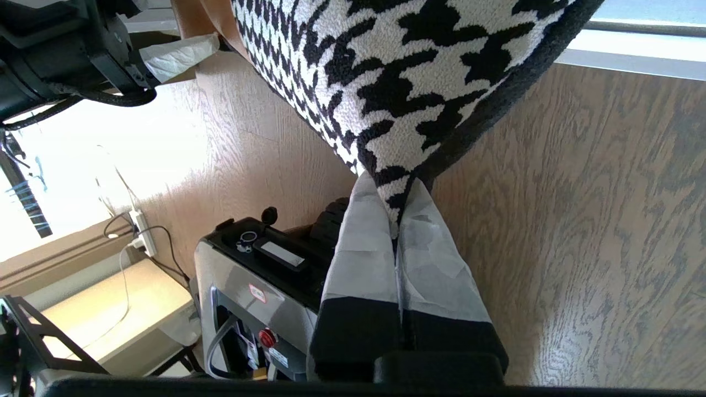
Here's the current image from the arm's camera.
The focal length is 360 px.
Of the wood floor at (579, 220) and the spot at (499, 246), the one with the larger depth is the spot at (499, 246).
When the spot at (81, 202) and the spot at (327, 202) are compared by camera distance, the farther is the spot at (81, 202).
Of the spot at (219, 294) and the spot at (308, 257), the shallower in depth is the spot at (308, 257).
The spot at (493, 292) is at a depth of 53 cm.
